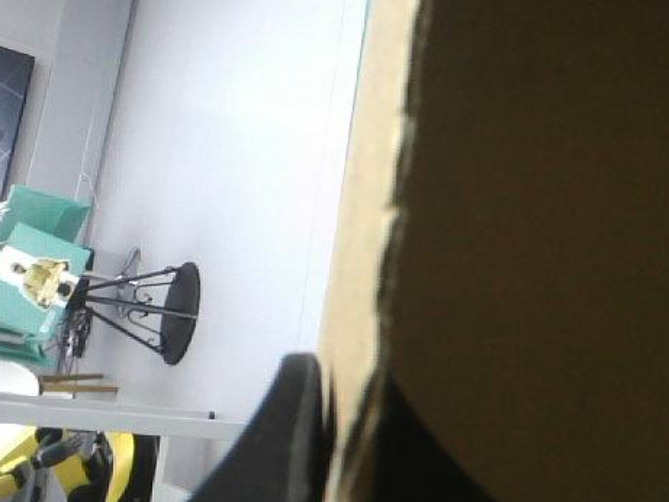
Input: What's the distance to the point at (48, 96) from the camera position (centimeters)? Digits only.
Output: 404.9
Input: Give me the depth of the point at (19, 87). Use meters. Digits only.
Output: 3.985
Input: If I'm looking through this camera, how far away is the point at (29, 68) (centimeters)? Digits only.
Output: 400.4
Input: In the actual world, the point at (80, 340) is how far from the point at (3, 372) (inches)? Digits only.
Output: 36.6
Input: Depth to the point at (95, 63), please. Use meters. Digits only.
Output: 4.142
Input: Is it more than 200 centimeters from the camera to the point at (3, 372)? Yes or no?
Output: yes
